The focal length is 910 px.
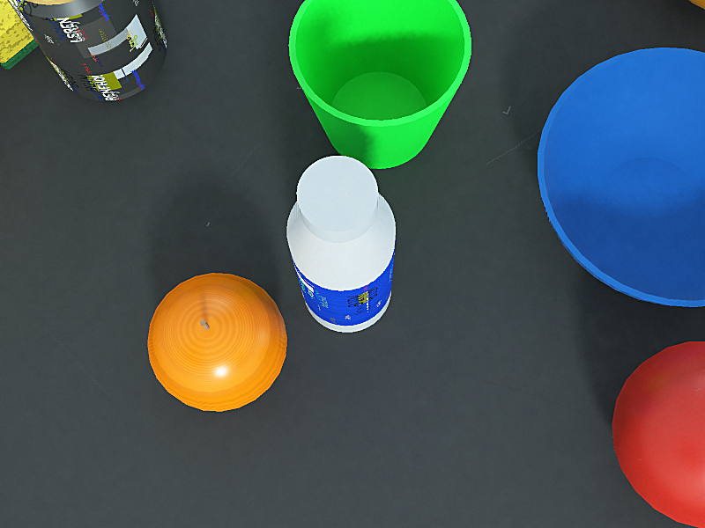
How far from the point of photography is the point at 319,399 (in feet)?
1.466

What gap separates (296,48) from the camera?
41.7 centimetres

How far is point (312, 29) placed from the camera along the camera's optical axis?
1.426 feet

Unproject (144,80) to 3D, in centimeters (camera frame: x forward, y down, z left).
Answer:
(48.5, -9.8, 11.2)

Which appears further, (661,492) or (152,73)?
(152,73)

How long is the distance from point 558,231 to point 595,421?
0.097 metres

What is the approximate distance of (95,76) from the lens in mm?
463

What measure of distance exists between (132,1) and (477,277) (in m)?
0.217

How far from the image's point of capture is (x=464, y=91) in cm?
49.3

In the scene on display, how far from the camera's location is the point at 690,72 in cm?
45.3

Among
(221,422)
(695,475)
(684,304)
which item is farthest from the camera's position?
(221,422)

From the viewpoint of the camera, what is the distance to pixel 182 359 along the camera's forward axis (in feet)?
1.303

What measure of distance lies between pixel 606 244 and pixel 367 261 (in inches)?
6.32

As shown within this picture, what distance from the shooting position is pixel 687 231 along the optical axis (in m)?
0.464

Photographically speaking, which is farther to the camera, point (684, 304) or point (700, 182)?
point (700, 182)

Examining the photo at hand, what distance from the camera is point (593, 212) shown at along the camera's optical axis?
467 mm

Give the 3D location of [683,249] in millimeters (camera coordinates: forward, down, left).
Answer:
(461, -7, -168)

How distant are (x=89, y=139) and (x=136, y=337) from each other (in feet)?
0.375

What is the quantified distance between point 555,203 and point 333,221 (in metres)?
0.159

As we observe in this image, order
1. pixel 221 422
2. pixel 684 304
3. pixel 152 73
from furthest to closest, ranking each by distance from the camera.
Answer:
pixel 152 73, pixel 221 422, pixel 684 304

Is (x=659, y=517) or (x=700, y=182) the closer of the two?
(x=659, y=517)

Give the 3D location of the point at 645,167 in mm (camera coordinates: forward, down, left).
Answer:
(474, -50, -153)

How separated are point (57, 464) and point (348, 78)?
24.8 cm
